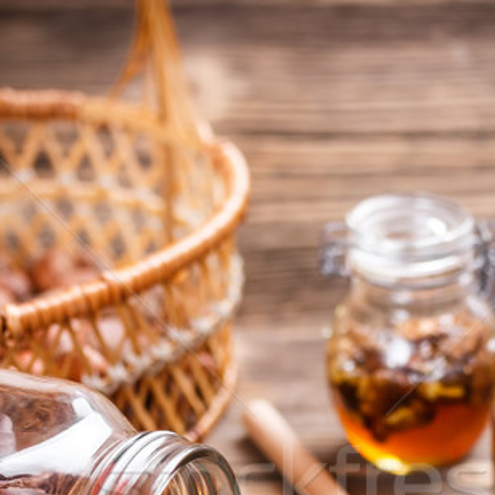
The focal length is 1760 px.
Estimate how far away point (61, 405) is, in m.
0.47
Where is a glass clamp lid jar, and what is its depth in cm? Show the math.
Pixel: (412, 330)
Edges: (412, 195), (415, 468)
Size in the image = √((415 - 412)² + (468 - 195)²) = 273 px
True size ≈ 8.8 cm
Distance = focal length × true size / size in the image = 1760 × 8.8 / 273 = 56.7 cm
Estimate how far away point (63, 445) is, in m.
0.46
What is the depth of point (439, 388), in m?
0.56
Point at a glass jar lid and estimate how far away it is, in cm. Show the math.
Pixel: (410, 241)
Edges: (322, 240), (492, 245)
Size in the image = √((492 - 322)² + (245 - 240)²) = 170 px
True size ≈ 5.5 cm
Distance = focal length × true size / size in the image = 1760 × 5.5 / 170 = 56.9 cm
